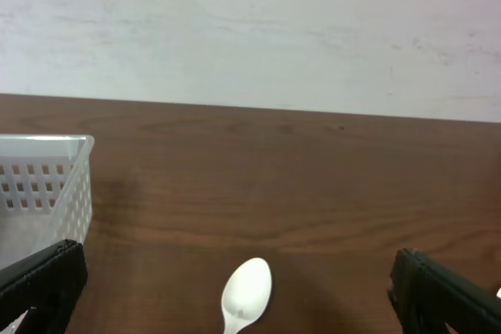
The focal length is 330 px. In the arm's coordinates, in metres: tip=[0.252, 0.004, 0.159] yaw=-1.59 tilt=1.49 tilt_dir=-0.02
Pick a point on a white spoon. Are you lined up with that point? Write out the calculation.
White spoon: at (246, 291)
Spot straight below the gripper: below the image
Offset right in the image ≈ 0.011 m
Offset up in the image ≈ 0.123 m
Image right, in the arm's axes = (cos(yaw), sin(yaw)) = (cos(-1.59), sin(-1.59)) = (-0.019, -1.000)
Image up, in the arm's axes = (-sin(yaw), cos(yaw)) = (1.000, -0.019)
Move = offset right × image right + offset up × image up = 0.011 × (-0.019, -1.000) + 0.123 × (1.000, -0.019) = (0.123, -0.013) m
New position = tip + move = (0.252, 0.004) + (0.123, -0.013) = (0.375, -0.009) m
Distance to move = √(0.123² + (-0.013)²) = 0.124 m
Lined up (within 0.02 m)? 0.124 ≥ 0.02, so no
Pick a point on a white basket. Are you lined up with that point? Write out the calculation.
White basket: at (3, 183)
Spot straight below the gripper: below the image
Offset right in the image ≈ -0.243 m
Offset up in the image ≈ 0.214 m
Image right, in the arm's axes = (cos(yaw), sin(yaw)) = (cos(-1.59), sin(-1.59)) = (-0.019, -1.000)
Image up, in the arm's axes = (-sin(yaw), cos(yaw)) = (1.000, -0.019)
Move = offset right × image right + offset up × image up = -0.243 × (-0.019, -1.000) + 0.214 × (1.000, -0.019) = (0.219, 0.239) m
New position = tip + move = (0.252, 0.004) + (0.219, 0.239) = (0.471, 0.243) m
Distance to move = √(0.219² + 0.239²) = 0.324 m
Lined up (within 0.02 m)? 0.324 ≥ 0.02, so no
